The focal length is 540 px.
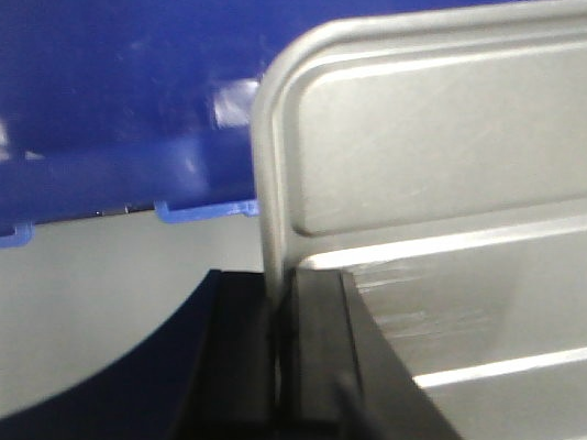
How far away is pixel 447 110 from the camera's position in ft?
0.385

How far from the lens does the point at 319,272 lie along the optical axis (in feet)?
0.356

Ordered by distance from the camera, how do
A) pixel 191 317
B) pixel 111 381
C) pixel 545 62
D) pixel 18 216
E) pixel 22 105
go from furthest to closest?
pixel 22 105 → pixel 18 216 → pixel 545 62 → pixel 191 317 → pixel 111 381

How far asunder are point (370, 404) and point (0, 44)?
11.05 inches

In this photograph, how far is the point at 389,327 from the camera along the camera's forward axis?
136 mm

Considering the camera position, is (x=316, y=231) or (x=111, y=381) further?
(x=316, y=231)

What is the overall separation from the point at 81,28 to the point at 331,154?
223mm

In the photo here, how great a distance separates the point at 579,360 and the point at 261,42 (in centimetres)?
19.4

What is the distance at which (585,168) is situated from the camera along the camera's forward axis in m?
0.132

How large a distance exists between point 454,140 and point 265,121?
44 millimetres

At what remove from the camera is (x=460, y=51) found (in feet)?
0.371

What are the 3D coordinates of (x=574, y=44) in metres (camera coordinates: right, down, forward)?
(0.060, -0.037, 0.118)

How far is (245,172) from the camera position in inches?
5.91

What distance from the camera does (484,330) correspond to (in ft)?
0.482

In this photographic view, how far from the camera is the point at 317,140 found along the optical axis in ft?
0.372

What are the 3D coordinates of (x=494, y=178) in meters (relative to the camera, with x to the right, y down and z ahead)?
(0.046, -0.010, 0.129)

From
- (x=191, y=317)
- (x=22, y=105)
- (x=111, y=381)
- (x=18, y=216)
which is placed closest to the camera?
(x=111, y=381)

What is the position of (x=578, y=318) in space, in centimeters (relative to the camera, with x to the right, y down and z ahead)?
(7.6, 2.6, 15.2)

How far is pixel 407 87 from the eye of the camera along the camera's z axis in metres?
0.113

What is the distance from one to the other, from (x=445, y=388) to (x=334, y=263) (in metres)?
0.058

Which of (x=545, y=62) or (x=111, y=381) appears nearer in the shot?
(x=111, y=381)

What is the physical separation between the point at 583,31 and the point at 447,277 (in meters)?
0.062

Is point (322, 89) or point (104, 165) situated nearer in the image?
point (322, 89)
